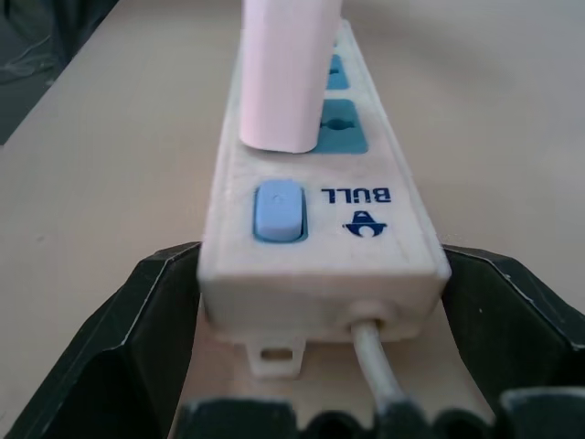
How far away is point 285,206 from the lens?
0.269 feet

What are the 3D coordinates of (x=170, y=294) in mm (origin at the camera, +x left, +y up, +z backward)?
(24, -16, -74)

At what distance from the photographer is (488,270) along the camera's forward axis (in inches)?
2.93

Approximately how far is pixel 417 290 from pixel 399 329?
1.6cm

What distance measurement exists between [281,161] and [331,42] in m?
0.031

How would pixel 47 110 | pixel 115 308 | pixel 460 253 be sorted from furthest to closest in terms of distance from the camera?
pixel 47 110 → pixel 460 253 → pixel 115 308

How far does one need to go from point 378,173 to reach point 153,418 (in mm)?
74

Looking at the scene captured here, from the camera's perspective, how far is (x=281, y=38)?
0.074 m

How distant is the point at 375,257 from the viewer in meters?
0.076

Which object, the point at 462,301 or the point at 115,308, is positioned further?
the point at 462,301

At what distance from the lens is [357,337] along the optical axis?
0.267 ft

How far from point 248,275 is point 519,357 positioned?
53 mm

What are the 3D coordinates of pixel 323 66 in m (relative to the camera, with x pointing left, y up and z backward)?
(-0.008, 0.035, -0.081)

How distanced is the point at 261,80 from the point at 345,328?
6.0cm

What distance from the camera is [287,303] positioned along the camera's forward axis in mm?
79

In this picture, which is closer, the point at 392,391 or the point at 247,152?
the point at 392,391

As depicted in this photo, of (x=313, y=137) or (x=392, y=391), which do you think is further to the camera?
(x=313, y=137)

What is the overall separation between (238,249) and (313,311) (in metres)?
0.022

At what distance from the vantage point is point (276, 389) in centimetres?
9.5

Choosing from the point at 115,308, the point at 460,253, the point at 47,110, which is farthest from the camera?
the point at 47,110

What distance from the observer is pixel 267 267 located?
0.074m

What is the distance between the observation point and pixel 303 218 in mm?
84

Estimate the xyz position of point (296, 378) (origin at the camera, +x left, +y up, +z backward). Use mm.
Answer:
(-2, -43, -97)
